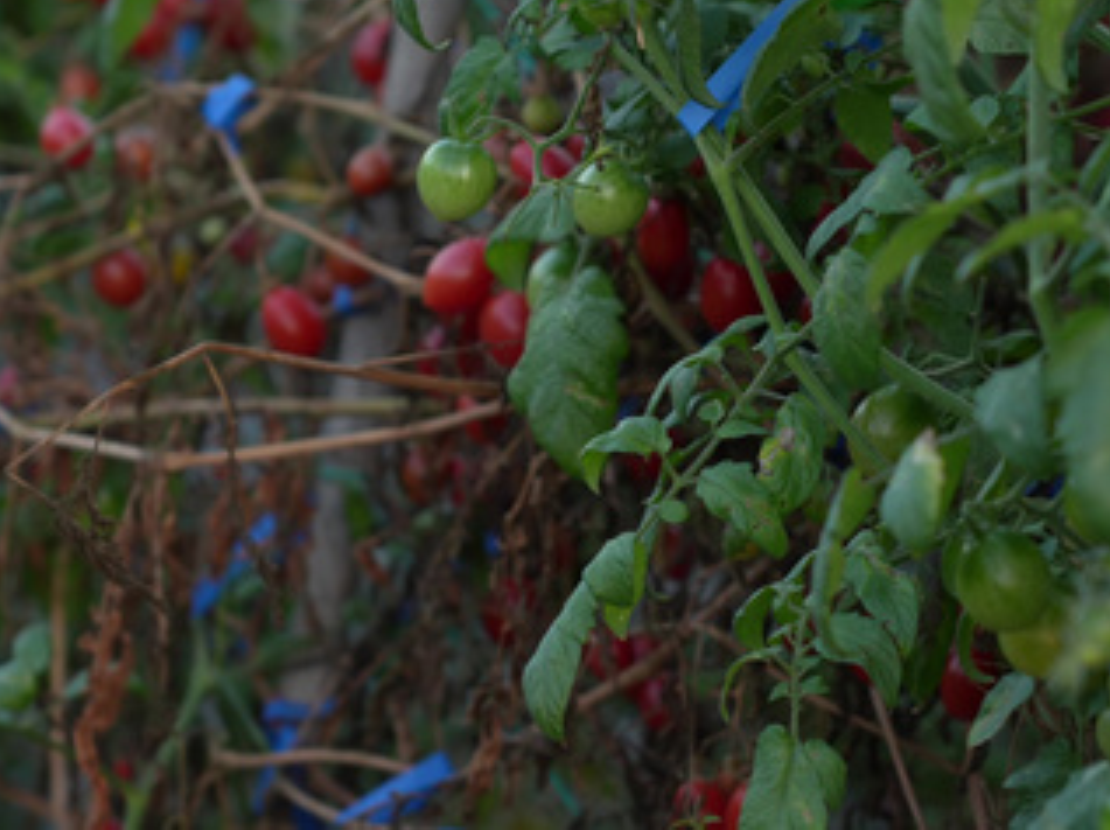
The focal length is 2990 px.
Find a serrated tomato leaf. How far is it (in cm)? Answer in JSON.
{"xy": [572, 369], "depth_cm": 120.2}
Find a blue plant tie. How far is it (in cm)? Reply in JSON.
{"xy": [737, 71], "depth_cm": 117.4}
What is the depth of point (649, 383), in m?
1.36
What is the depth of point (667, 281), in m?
1.36
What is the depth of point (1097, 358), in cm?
89.8
